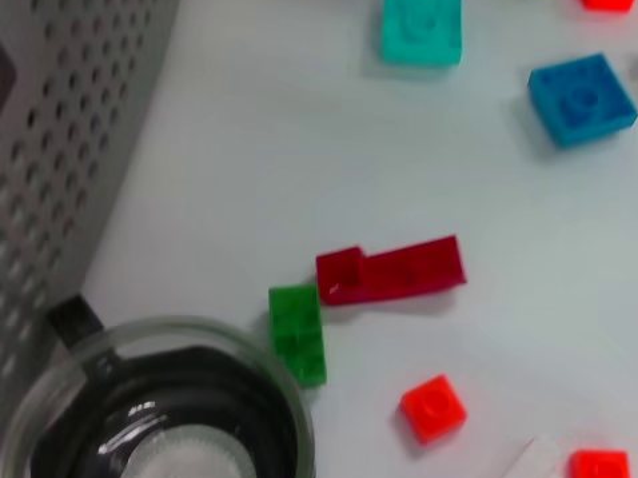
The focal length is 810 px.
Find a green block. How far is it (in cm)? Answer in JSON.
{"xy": [296, 334], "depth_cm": 25.6}
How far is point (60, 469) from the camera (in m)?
0.22
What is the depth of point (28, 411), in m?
0.21
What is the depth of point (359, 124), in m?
0.31
